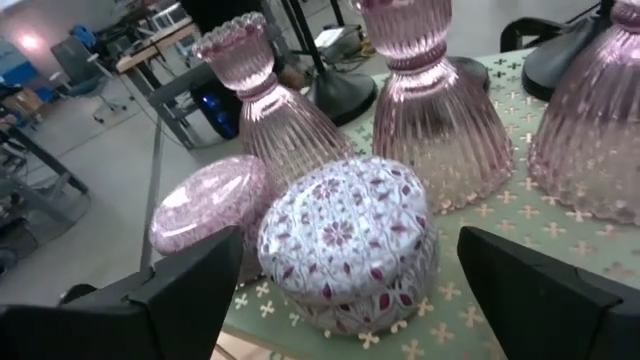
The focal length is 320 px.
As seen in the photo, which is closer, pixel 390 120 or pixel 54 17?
pixel 390 120

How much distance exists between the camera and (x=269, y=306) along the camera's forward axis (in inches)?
5.37

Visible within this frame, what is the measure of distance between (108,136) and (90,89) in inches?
28.60

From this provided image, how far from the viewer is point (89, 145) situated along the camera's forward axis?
3498 mm

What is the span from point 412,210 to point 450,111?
55mm

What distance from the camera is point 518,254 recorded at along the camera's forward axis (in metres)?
0.08

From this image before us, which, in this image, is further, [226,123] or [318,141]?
[226,123]

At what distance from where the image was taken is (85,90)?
3730 millimetres

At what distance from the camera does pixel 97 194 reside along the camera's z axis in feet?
8.23

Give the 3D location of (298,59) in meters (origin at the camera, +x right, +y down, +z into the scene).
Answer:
(-0.242, -1.232, 3.220)

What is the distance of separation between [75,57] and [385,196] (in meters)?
4.65

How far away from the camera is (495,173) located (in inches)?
5.38

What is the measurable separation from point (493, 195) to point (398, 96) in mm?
57

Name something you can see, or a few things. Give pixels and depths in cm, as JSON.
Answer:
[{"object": "pink lidded cup", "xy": [205, 210], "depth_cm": 13.5}]

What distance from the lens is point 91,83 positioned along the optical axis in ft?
12.08

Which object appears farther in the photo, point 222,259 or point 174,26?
point 174,26

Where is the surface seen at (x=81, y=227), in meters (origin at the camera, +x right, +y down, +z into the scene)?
(-1.657, 0.304, 2.201)

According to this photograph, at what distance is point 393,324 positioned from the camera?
0.362 feet
